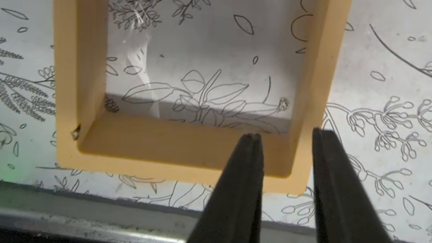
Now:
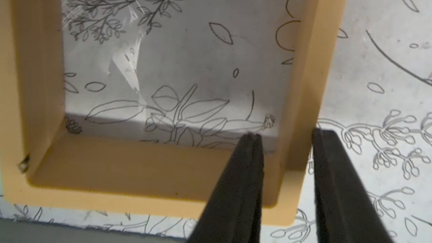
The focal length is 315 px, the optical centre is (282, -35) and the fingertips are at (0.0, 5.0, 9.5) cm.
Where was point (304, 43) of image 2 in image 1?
[316, 35]
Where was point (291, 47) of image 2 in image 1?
[304, 38]
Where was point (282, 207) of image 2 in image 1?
[296, 177]
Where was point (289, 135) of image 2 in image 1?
[300, 117]
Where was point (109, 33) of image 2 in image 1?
[148, 22]
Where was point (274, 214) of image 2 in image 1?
[288, 183]
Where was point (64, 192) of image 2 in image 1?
[108, 159]
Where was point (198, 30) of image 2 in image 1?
[224, 21]
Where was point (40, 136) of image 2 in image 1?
[88, 111]
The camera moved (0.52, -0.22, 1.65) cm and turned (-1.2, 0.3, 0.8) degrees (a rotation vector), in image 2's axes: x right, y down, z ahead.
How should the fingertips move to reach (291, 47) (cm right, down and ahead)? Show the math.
Same point in image 1: (304, 38)
Lens distortion: small
Without the rotation = (304, 38) rotated by (1.2, -0.3, -0.8) degrees = (303, 31)
Shift in y = 31 - 47 = -16 px
Pixels from centre = 31 - (-35) = 66 px
Depth = (focal length * move down - pixels from centre * move ahead) / shift = (315 * (-0.22) - 66 * 1.65) / (-16) = (-69.3 - 108.9) / (-16) = -178.2 / (-16) = 11.1 cm
Right of the camera ≈ 0.3 cm
Down from the camera ≈ 2.7 cm
From the fingertips = (right, down, depth) - fingertips = (0.3, 2.7, 11.1) - (0.0, 5.0, 9.5) = (0.3, -2.3, 1.6) cm
Is that point where the fingertips would close? no
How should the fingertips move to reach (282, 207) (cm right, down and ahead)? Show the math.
Same point in image 1: (296, 177)
Lens distortion: small
Without the rotation = (296, 177) rotated by (1.2, -0.3, -0.8) degrees = (297, 167)
Shift in y = 167 - 207 = -40 px
Pixels from centre = 167 - (-35) = 202 px
Depth = (focal length * move down - pixels from centre * move ahead) / shift = (315 * (-0.22) - 202 * 1.65) / (-40) = (-69.3 - 333.3) / (-40) = -402.6 / (-40) = 10.1 cm
Right of the camera ≈ 0.0 cm
Down from the camera ≈ 7.3 cm
From the fingertips = (right, down, depth) - fingertips = (0.0, 7.3, 10.1) - (0.0, 5.0, 9.5) = (0.0, 2.3, 0.6) cm
Is that point where the fingertips would close? no
